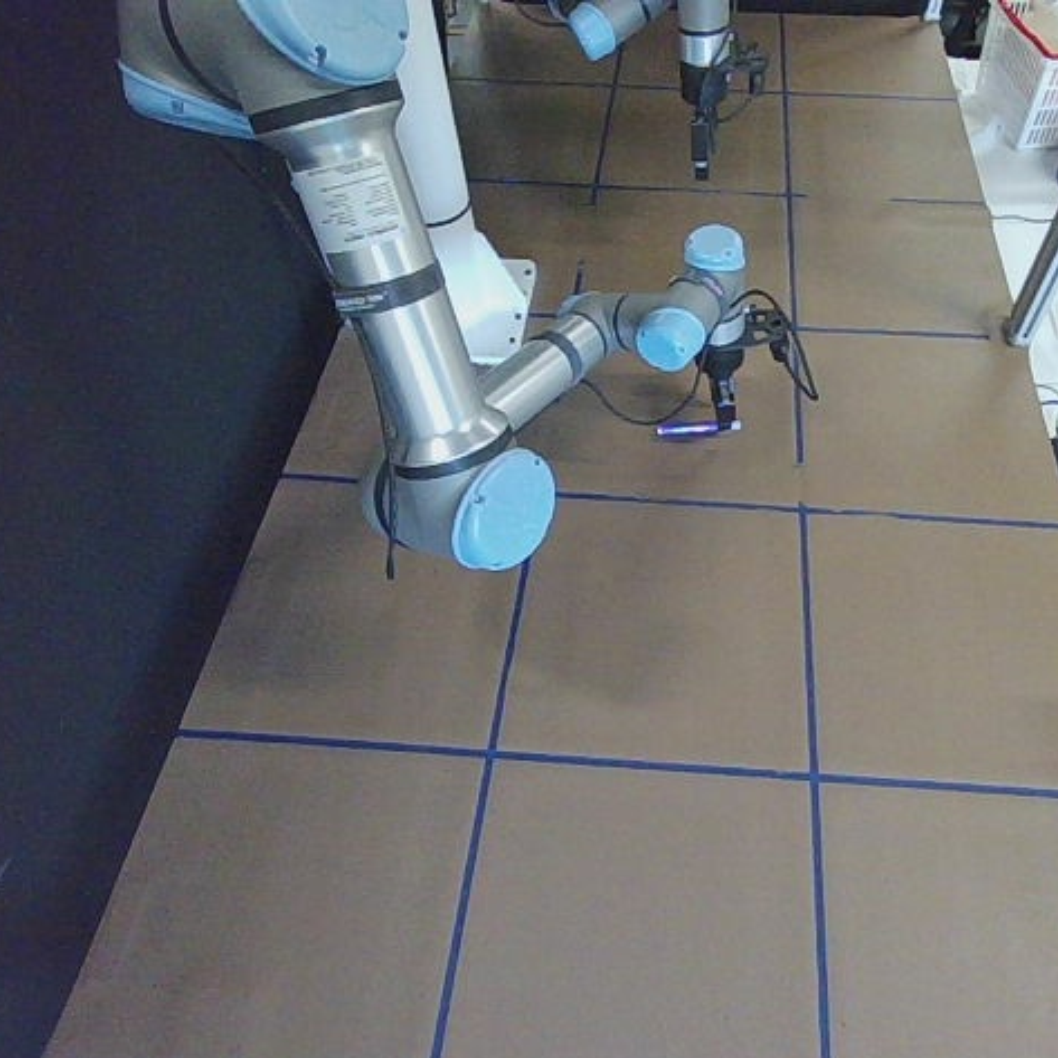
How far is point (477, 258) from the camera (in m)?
1.37
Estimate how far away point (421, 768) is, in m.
1.01
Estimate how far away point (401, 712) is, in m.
1.05
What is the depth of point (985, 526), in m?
1.22
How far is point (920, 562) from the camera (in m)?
1.18
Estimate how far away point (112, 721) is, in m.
1.07
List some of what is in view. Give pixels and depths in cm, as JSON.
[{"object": "white plastic basket", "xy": [1050, 70], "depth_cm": 180.7}]
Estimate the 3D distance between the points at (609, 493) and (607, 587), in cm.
16.7
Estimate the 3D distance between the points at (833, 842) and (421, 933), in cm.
47.4
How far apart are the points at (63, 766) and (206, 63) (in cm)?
81.6
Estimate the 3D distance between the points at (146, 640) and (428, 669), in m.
0.40
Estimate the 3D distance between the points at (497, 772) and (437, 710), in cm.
11.8
